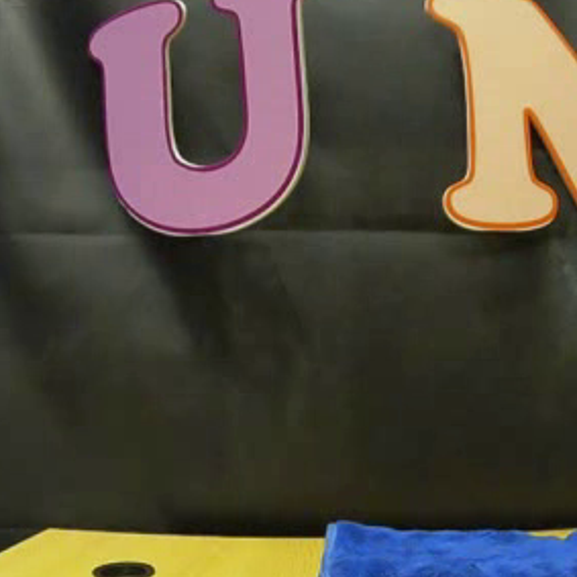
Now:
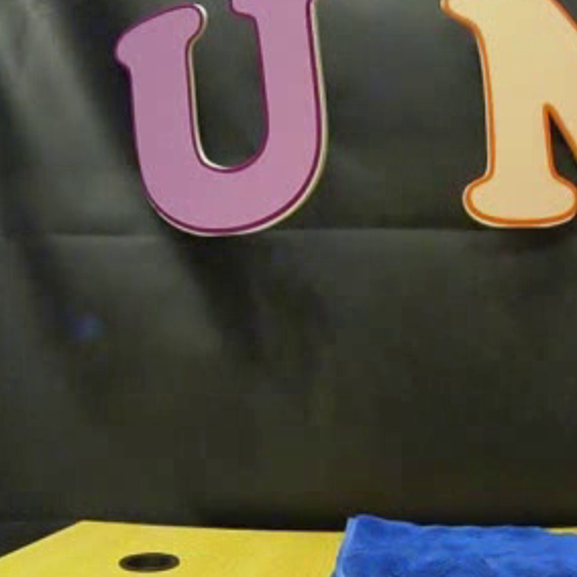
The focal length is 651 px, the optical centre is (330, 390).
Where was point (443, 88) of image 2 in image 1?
[424, 90]
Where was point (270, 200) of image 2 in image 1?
[246, 201]
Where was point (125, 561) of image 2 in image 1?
[98, 571]
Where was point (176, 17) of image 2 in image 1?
[154, 12]
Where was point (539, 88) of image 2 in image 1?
[519, 92]
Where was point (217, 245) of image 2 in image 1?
[189, 246]
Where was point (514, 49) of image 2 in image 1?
[496, 53]
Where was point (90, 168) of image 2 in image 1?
[59, 165]
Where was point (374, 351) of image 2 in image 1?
[349, 354]
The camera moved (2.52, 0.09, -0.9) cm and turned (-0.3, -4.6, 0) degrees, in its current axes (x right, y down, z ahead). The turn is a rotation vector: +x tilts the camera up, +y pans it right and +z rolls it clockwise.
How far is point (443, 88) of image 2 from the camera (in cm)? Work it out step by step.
Same point in image 1: (424, 90)
Lens distortion: too large to triangulate
Estimated depth ≈ 58.8 cm
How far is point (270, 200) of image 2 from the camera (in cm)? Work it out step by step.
Same point in image 1: (246, 201)
Lens distortion: too large to triangulate
Estimated depth ≈ 58.5 cm
